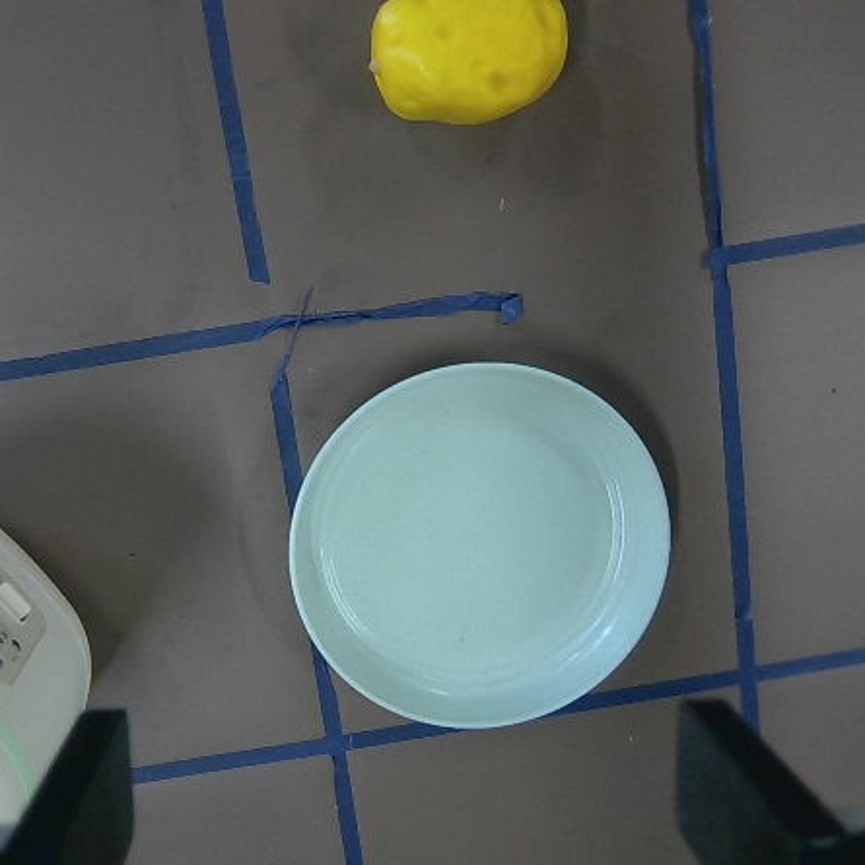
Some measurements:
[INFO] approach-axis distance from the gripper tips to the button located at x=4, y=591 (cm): 24.7
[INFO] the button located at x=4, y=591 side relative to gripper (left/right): left
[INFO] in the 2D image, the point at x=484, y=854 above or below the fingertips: below
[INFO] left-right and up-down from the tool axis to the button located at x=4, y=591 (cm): 16.1 left and 5.8 down
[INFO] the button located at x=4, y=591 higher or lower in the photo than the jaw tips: higher
